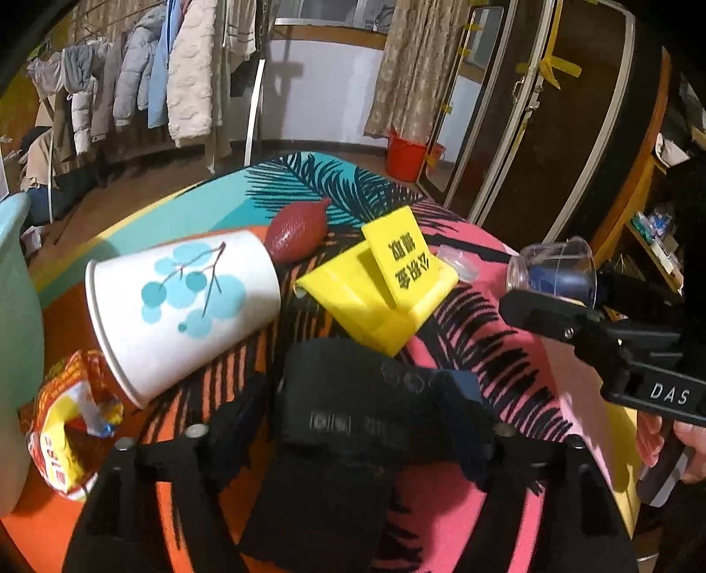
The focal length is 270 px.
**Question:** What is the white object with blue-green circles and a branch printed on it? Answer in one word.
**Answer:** Cup

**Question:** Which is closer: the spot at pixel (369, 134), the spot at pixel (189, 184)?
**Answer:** The spot at pixel (189, 184).

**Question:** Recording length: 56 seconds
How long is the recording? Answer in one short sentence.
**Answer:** The recording is 56 seconds long.

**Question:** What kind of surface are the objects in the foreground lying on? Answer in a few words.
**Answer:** A colourful leaf-patterned cloth

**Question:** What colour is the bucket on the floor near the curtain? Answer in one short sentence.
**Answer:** The bucket is red.

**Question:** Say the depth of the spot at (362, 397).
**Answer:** 106 mm.

